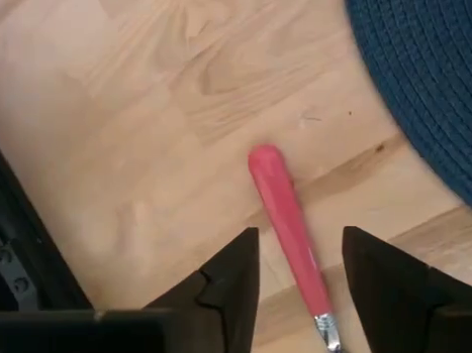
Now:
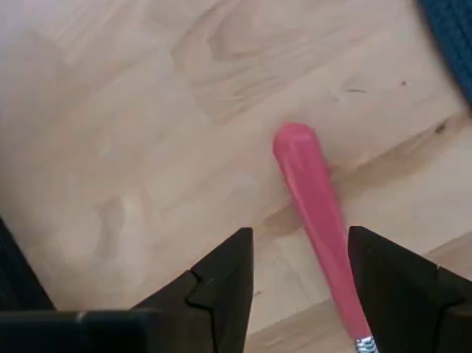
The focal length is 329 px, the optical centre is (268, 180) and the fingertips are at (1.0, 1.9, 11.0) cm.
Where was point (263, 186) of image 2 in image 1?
[241, 193]
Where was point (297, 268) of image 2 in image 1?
[270, 260]
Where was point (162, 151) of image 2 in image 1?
[163, 166]
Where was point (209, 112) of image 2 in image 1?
[199, 135]
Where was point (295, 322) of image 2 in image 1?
[269, 303]
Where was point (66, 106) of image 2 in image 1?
[89, 131]
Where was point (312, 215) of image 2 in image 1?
[282, 218]
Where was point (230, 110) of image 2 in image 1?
[215, 133]
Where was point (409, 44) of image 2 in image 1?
[353, 82]
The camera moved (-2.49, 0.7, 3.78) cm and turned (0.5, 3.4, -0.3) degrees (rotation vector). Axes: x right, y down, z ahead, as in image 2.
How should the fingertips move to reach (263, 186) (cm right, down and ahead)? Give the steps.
In image 1: (241, 193)
Lens distortion: small
Without the rotation = (241, 193) rotated by (-0.5, -3.4, 0.3) degrees = (221, 196)
Disparity in x = 221 - 263 = -42 px
Pixels from centre = 221 - 268 = -47 px
Depth = (focal length * move right - pixels from centre * move ahead) / disparity = (329 * (-2.49) - (-47) * 3.78) / (-42) = (-819.21 - (-177.66)) / (-42) = -641.55 / (-42) = 15.3 cm
Right of the camera = (x - centre x) * depth / focal length = (263 - 268) * 15.3 / 329 = -0.2 cm
Down from the camera = (y - centre y) * depth / focal length = (186 - 180) * 15.3 / 329 = 0.3 cm
From the fingertips = (right, down, depth) - fingertips = (-0.2, 0.3, 15.3) - (1.0, 1.9, 11.0) = (-1.2, -1.6, 4.3) cm
If I closed now, would that point be between the fingertips? no
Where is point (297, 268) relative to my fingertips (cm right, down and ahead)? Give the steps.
In image 1: (270, 260)
Lens distortion: small
Without the rotation = (270, 260) rotated by (-0.5, -3.4, 0.3) degrees = (250, 263)
Disparity in x = 250 - 297 = -47 px
Pixels from centre = 250 - 268 = -18 px
Depth = (focal length * move right - pixels from centre * move ahead) / disparity = (329 * (-2.49) - (-18) * 3.78) / (-47) = (-819.21 - (-68.04)) / (-47) = -751.17 / (-47) = 16.0 cm
Right of the camera = (x - centre x) * depth / focal length = (297 - 268) * 16.0 / 329 = 1.4 cm
Down from the camera = (y - centre y) * depth / focal length = (268 - 180) * 16.0 / 329 = 4.3 cm
From the fingertips = (right, down, depth) - fingertips = (1.4, 4.3, 16.0) - (1.0, 1.9, 11.0) = (0.4, 2.4, 5.0) cm
If I closed now, would that point be between the fingertips? no
